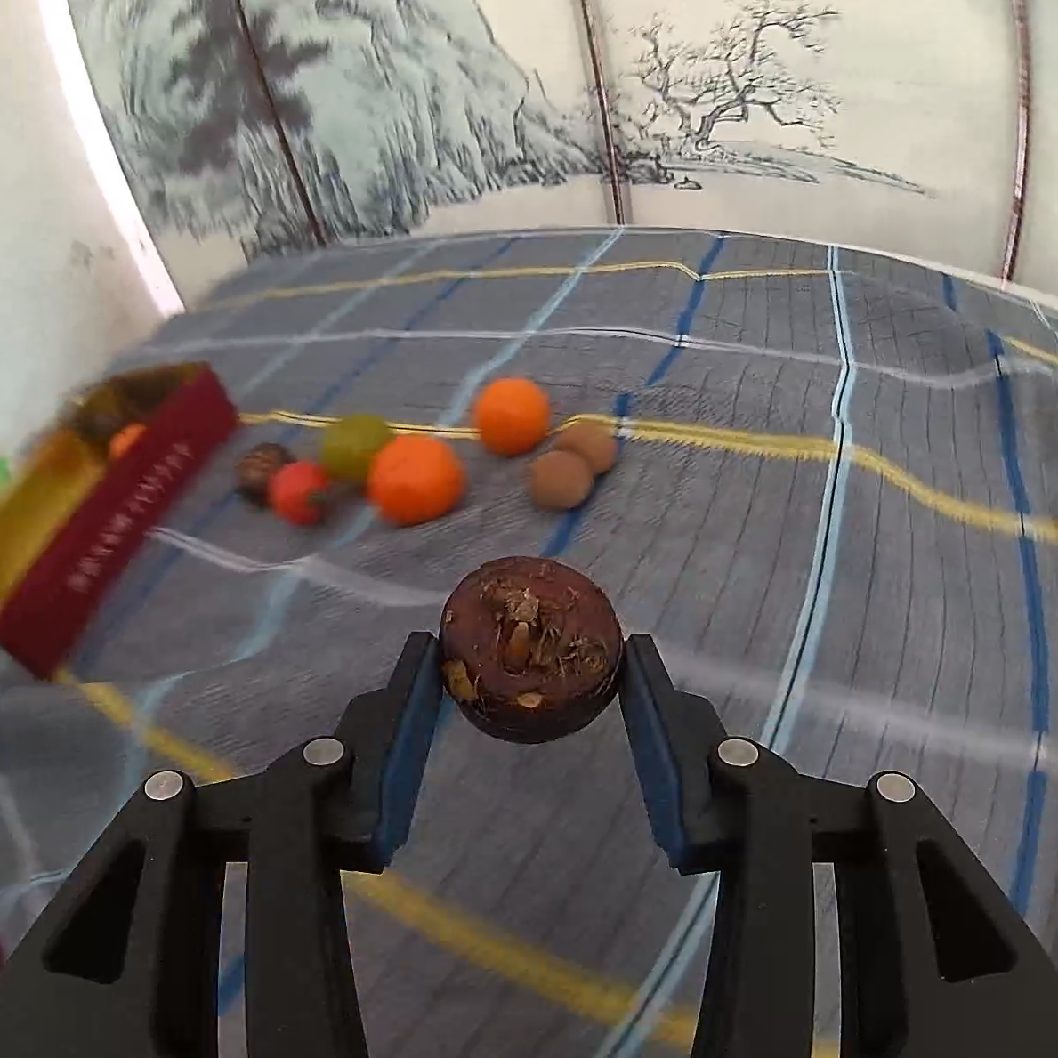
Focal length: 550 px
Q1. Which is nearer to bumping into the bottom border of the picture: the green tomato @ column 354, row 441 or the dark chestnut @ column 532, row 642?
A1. the dark chestnut

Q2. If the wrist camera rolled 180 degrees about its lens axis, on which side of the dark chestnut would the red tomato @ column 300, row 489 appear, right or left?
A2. right

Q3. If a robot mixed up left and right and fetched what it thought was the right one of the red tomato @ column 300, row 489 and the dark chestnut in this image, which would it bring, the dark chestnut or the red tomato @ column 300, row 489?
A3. the red tomato

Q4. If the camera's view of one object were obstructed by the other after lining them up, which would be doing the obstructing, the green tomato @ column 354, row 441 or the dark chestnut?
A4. the dark chestnut

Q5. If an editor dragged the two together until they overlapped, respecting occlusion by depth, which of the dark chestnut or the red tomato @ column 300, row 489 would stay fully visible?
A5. the dark chestnut

